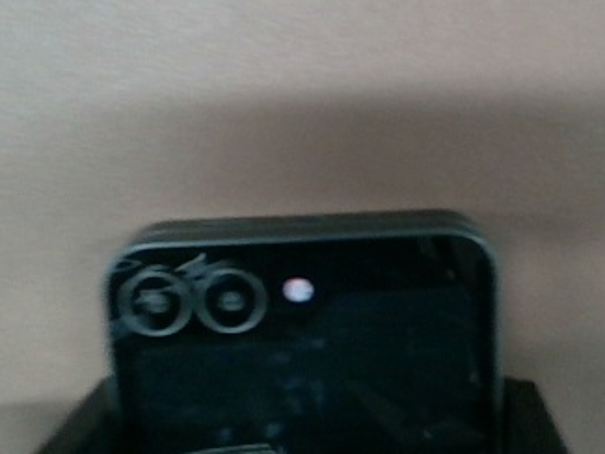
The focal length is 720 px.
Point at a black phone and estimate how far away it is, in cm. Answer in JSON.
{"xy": [308, 374], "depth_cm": 13.1}
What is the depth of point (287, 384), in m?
0.132
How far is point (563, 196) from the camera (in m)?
0.143
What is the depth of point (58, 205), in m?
0.139
